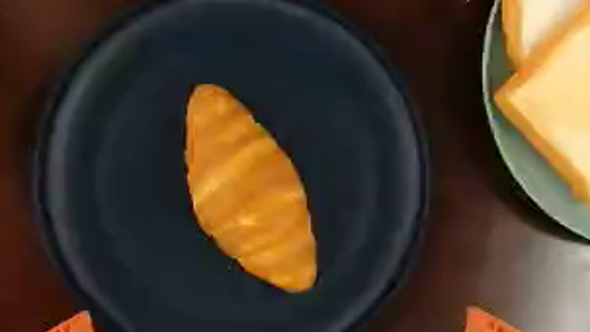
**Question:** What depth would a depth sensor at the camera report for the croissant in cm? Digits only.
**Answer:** 27.7

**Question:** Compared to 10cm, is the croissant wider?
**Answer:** No.

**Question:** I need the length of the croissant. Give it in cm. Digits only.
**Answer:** 14.2

